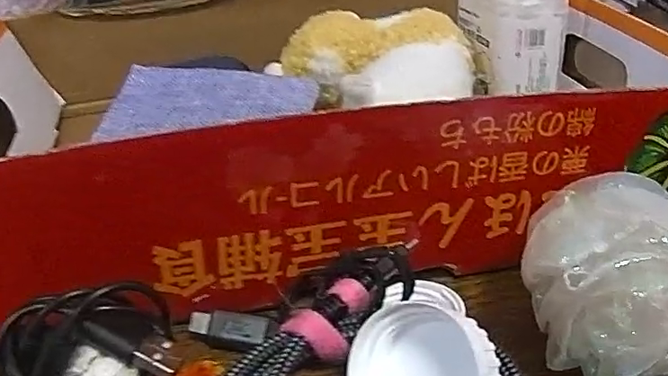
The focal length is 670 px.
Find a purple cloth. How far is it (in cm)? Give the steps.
Position in the image: (159, 98)
Endpoints: (110, 105), (302, 78)
Size in the image = sqrt((302 - 110)^2 + (105 - 78)^2) = 194 px
True size ≈ 9.7 cm
Distance from the camera = focal length * true size / size in the image = 670 * 9.7 / 194 = 33.5 cm
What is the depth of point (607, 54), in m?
0.33
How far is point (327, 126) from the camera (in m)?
0.20
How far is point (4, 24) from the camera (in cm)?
35.9
